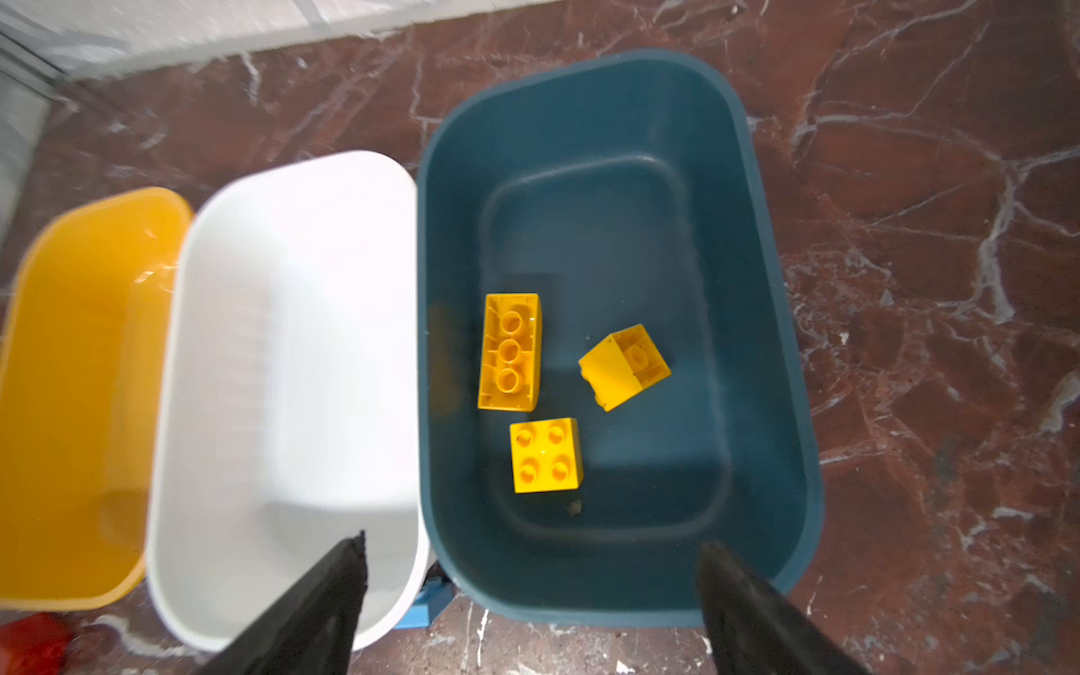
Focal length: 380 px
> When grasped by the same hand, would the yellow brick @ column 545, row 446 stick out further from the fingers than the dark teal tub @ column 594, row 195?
no
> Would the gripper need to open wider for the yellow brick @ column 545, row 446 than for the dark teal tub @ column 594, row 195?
no
